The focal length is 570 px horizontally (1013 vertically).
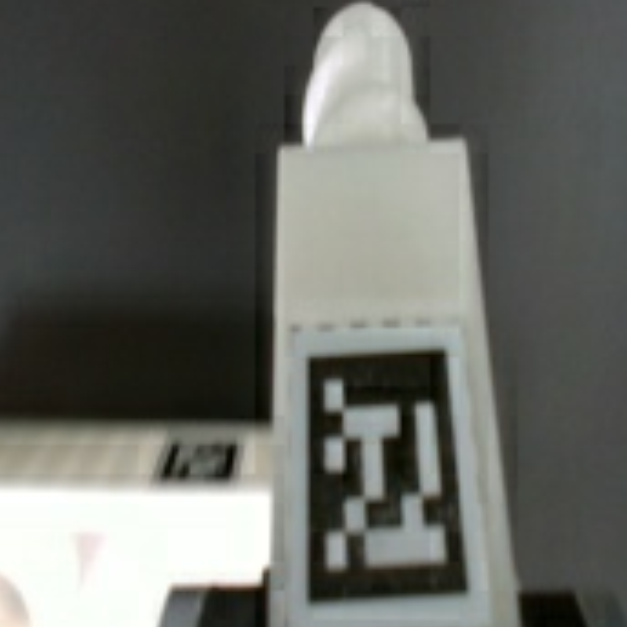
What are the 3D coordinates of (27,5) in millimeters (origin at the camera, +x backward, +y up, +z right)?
(-175, 51, -84)

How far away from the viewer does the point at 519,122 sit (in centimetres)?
18.4

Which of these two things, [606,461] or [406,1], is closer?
[406,1]

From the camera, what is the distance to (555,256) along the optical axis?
19.0cm

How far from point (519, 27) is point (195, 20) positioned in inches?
3.96

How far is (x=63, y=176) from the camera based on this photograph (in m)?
0.180

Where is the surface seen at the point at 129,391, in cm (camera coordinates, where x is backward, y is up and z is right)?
(-19.2, -1.4, -6.0)

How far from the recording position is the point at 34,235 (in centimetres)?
18.2

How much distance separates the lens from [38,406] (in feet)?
0.629

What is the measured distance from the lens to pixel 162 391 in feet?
0.631

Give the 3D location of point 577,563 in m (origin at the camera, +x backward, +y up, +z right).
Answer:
(-0.204, -0.051, 0.096)

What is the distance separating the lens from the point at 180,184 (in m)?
0.184

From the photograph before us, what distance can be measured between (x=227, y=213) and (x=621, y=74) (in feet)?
0.426

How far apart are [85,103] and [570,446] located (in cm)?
17.1

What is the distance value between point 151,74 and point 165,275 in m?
0.035

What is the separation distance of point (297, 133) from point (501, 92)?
66 millimetres

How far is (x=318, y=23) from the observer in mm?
178

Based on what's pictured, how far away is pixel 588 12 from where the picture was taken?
0.590ft
